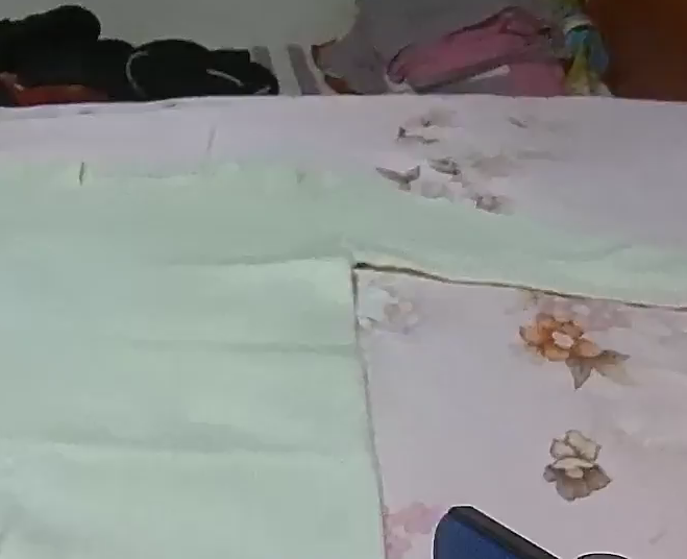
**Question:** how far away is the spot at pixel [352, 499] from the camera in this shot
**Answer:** approximately 0.402 m

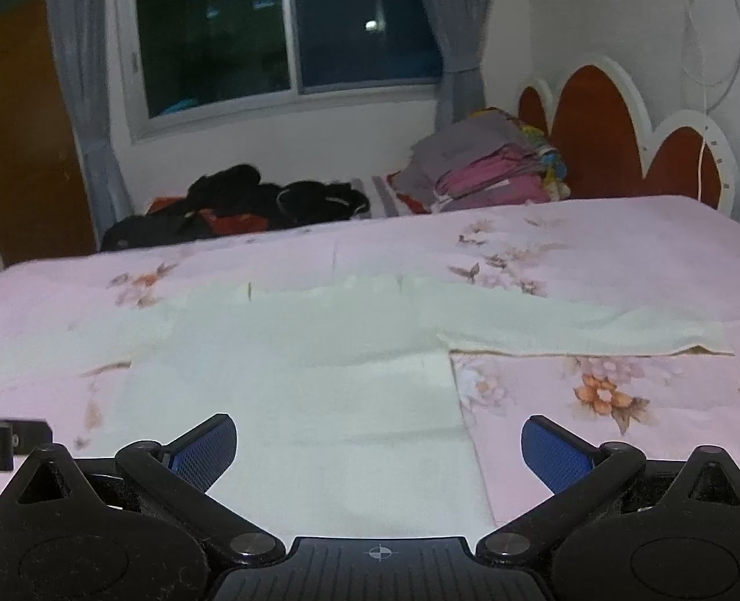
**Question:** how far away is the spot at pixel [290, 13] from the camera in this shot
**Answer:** approximately 1.815 m

